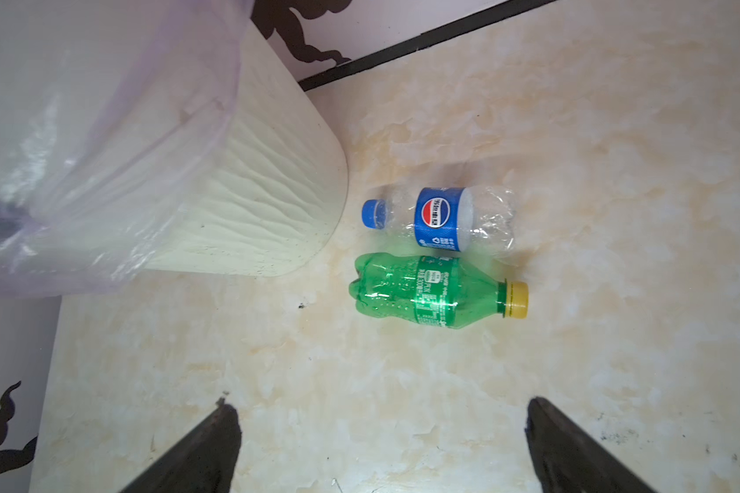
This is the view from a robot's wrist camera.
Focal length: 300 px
After a quarter turn to the right, which edge would the cap at 518,289 be closer to, the top or bottom? Answer: Bottom.
Which thirds line would the cap at 518,289 have to cross the centre of the frame to reach: right or left? Answer: Left.
